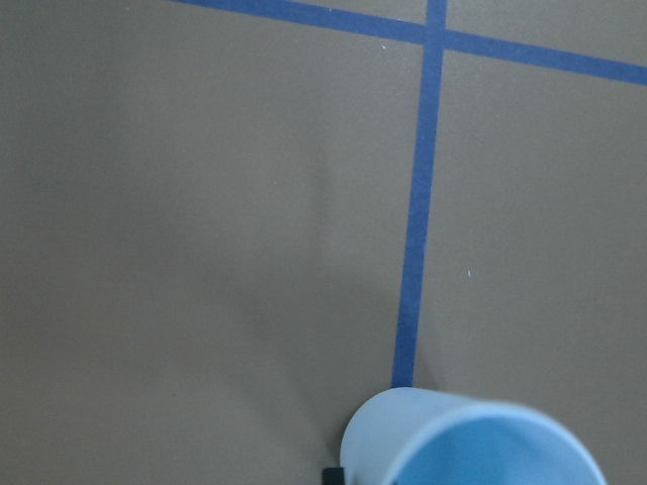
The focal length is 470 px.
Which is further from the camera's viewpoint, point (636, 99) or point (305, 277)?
point (636, 99)

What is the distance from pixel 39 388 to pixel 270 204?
12.4cm

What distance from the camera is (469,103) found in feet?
0.745

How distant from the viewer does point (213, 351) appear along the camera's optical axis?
205 millimetres

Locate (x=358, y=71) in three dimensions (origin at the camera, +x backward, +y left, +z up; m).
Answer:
(-0.220, -0.016, 0.081)

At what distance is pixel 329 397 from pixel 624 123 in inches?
7.93

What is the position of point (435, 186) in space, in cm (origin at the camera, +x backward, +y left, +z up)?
(-22.3, -5.3, 2.8)

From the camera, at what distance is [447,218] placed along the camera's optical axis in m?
0.223

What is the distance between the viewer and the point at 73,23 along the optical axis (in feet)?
0.666

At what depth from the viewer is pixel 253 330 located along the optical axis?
208 mm

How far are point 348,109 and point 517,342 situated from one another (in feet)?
0.449

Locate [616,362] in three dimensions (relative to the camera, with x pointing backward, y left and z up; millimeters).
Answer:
(-232, -145, -59)

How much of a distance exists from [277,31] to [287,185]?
2.80 inches

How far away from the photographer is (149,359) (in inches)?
7.94

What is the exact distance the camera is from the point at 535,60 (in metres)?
0.232

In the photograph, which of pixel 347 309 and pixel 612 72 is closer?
pixel 347 309

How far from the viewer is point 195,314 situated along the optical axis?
0.205 m

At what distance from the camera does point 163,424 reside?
20.1 cm

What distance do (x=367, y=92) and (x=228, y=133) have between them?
0.221ft

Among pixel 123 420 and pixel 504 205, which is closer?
pixel 123 420

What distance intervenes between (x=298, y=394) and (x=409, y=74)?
0.158 metres
